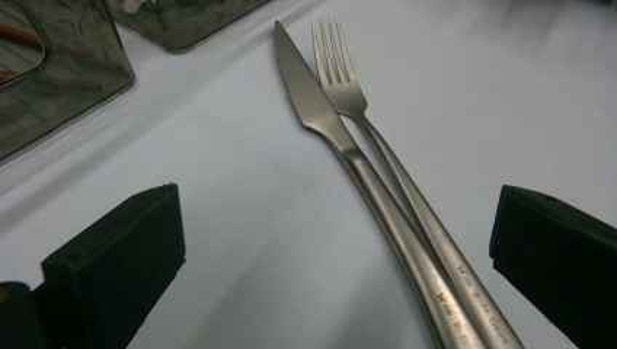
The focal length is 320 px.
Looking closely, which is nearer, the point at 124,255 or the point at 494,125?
the point at 124,255

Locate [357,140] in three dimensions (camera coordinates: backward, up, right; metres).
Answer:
(-0.170, 0.019, 0.026)

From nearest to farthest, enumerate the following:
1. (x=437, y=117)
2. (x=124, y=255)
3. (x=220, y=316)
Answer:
1. (x=124, y=255)
2. (x=220, y=316)
3. (x=437, y=117)

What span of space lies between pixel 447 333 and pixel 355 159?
0.082 m

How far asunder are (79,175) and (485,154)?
0.670 ft

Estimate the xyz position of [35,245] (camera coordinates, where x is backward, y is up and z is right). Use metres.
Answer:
(-0.122, -0.027, -0.107)

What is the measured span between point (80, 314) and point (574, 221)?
0.095 metres

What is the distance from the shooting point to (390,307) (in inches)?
4.77

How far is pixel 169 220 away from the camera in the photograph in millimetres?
76

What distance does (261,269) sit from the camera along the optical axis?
12.5 cm

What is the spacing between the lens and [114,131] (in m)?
0.159

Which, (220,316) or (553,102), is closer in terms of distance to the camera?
(220,316)

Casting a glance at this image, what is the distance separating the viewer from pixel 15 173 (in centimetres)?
13.9

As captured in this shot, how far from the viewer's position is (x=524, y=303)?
12.6cm

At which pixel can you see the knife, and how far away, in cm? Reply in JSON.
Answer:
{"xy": [319, 109], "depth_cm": 17.4}

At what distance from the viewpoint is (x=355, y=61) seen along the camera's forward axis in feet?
0.697

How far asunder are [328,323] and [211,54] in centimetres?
17.2

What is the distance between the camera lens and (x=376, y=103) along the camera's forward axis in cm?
18.9
